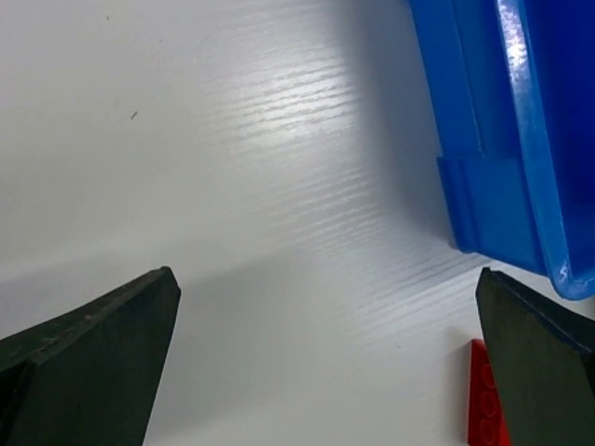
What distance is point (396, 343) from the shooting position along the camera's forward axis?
0.273 metres

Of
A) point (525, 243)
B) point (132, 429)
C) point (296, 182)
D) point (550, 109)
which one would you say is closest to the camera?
point (132, 429)

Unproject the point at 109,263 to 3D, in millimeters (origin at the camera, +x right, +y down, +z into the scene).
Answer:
(-80, 17, 233)

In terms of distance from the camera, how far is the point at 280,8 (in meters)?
0.237

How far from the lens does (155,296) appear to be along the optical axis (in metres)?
0.139

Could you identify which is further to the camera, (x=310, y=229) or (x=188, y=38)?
(x=310, y=229)

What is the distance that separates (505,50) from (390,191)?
98 millimetres

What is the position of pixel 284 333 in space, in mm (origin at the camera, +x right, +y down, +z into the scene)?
(-6, 53, 257)

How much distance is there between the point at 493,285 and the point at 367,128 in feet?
0.454

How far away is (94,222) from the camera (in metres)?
0.230

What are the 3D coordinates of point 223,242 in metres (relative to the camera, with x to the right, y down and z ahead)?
(-0.033, 0.009, 0.244)

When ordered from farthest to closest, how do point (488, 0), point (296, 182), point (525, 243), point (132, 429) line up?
point (296, 182), point (525, 243), point (488, 0), point (132, 429)

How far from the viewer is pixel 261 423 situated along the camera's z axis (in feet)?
0.853

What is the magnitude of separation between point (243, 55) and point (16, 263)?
0.128 metres

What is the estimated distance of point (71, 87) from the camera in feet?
0.725

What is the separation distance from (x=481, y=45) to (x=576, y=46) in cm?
10.1

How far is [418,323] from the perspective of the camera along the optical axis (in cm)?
27.5

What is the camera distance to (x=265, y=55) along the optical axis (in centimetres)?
23.8

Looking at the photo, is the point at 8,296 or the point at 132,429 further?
the point at 8,296

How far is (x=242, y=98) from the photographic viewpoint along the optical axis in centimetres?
23.8

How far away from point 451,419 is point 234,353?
5.13 inches

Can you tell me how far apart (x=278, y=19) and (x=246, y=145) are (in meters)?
0.059

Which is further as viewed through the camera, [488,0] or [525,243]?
[525,243]
